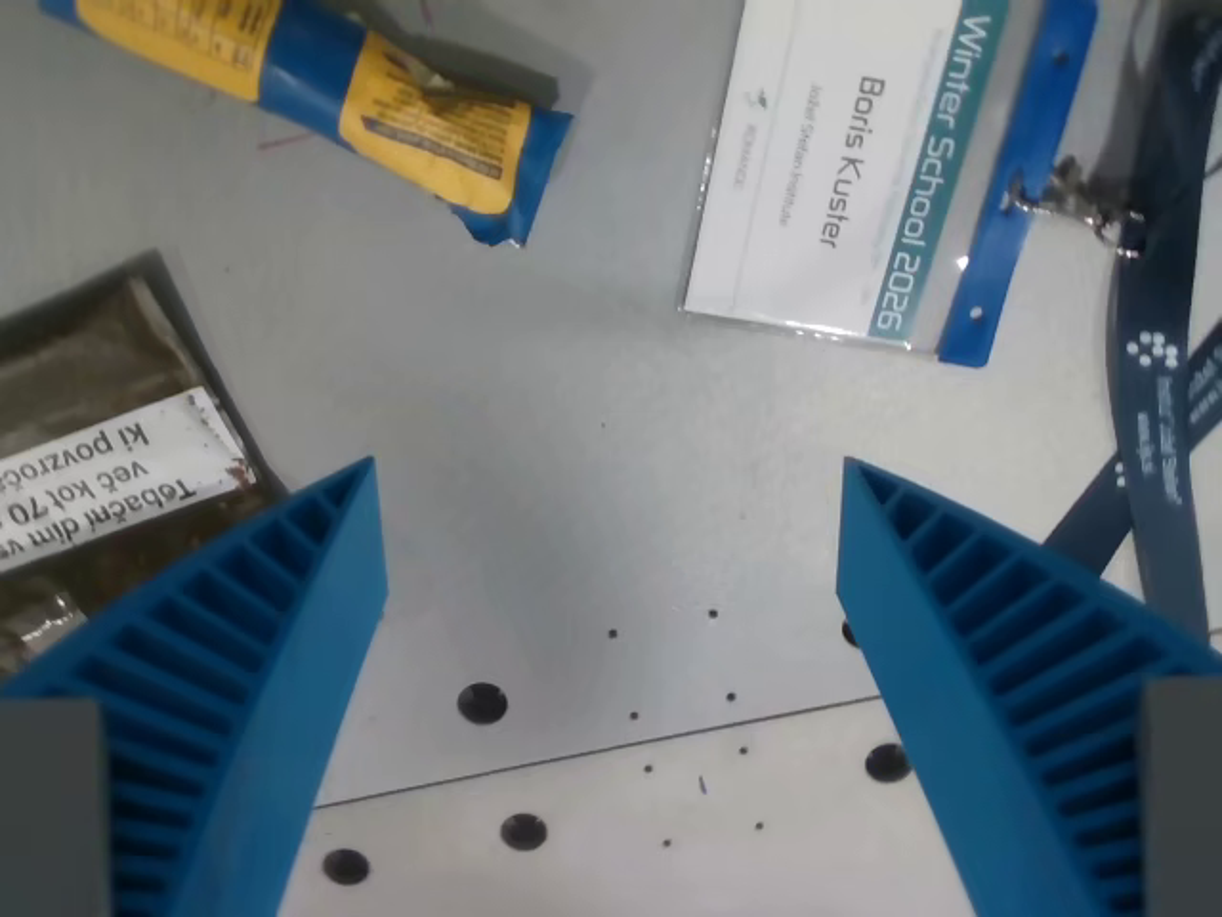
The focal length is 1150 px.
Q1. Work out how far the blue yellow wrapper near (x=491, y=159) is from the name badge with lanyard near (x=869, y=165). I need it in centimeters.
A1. 11 cm

